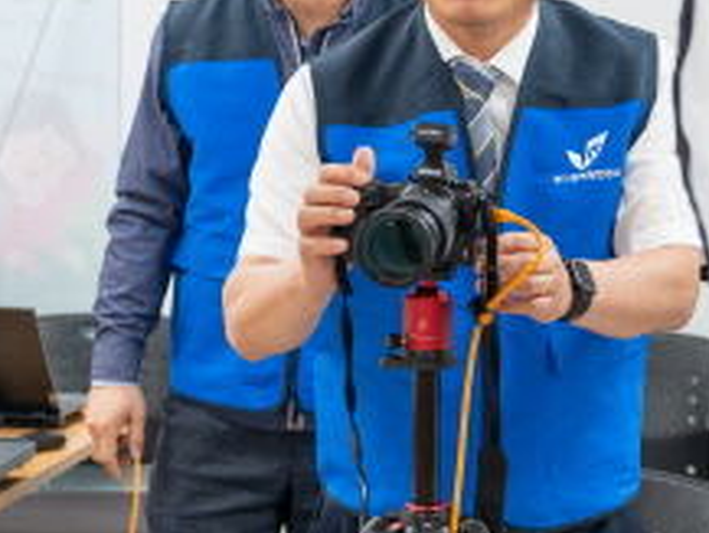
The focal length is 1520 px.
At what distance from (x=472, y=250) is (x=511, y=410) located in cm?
32

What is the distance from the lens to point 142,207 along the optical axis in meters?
2.16

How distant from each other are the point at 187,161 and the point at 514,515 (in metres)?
0.89

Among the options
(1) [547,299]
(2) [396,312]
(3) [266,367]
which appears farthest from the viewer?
(3) [266,367]

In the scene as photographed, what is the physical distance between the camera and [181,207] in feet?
7.11

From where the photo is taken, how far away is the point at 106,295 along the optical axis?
2156mm

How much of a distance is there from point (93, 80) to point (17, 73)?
0.19 metres

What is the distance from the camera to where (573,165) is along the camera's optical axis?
1404mm

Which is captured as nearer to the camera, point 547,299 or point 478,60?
point 547,299

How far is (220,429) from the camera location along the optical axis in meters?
2.06

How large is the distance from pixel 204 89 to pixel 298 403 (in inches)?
17.1

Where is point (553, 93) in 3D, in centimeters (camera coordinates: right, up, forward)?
(19, 16, 141)

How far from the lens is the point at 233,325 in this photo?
143cm

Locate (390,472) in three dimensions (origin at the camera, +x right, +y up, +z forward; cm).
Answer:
(4, -19, 145)

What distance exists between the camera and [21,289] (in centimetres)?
391

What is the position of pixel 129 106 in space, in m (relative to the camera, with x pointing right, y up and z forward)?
(-0.55, 0.40, 3.84)

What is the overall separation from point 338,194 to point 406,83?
1.04 ft

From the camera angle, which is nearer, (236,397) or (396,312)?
(396,312)

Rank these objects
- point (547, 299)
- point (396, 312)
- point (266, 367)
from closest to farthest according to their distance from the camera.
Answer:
point (547, 299) → point (396, 312) → point (266, 367)

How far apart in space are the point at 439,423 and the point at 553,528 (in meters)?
0.21

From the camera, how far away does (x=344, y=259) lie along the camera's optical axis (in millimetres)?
1195

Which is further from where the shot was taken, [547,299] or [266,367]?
[266,367]

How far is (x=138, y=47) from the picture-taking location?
3.81 m
